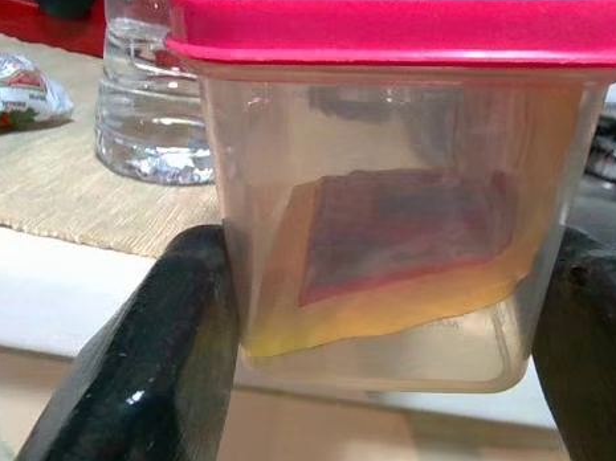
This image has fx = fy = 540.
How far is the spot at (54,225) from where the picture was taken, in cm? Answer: 18.3 centimeters
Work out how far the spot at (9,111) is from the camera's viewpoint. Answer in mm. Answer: 253 millimeters
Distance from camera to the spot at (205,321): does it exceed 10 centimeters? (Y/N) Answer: N
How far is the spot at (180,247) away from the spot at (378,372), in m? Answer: 0.042 meters
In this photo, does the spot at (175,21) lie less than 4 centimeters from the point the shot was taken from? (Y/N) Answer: N
